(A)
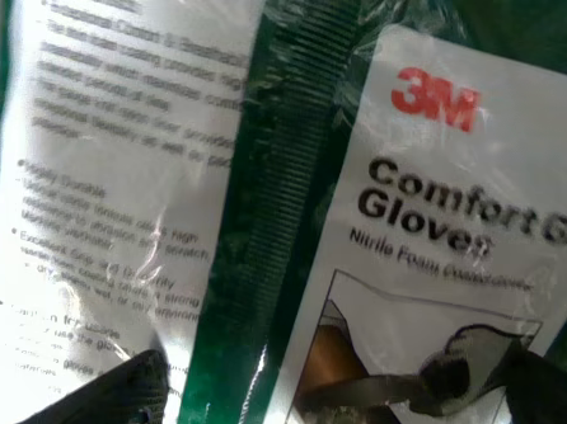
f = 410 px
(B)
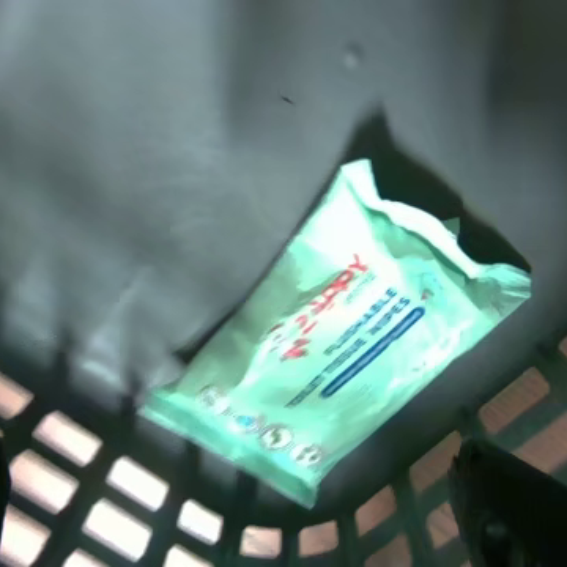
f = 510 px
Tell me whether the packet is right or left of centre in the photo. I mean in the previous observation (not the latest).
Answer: left
